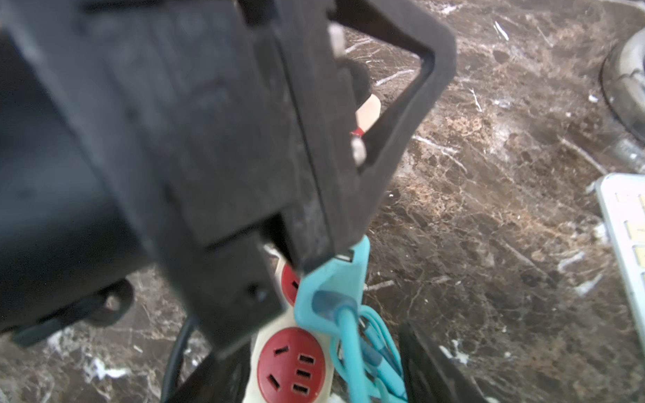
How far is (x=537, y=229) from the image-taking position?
17.4 centimetres

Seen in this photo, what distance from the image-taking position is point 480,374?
0.481 ft

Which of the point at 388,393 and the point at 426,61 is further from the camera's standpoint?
the point at 388,393

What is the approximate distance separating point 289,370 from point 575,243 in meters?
0.215

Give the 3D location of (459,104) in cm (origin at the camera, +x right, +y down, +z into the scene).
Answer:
(12.7, -8.4, 21.4)

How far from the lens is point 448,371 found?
65mm

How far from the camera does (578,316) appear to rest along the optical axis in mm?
155

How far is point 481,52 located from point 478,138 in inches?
3.89

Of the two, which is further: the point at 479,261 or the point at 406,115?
the point at 479,261

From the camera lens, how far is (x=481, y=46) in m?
0.236

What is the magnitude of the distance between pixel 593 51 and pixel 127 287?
1.303ft

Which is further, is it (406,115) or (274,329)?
(274,329)

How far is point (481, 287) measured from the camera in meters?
0.163

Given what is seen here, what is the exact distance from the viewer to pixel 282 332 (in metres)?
0.132

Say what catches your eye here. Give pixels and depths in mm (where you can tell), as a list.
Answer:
- teal plug (331,287)
- power strip (293,363): 127 mm

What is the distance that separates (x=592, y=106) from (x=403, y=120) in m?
0.263

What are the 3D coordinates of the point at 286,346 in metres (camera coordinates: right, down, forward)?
(-0.020, 0.074, 0.130)

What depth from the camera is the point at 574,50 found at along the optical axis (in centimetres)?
22.9
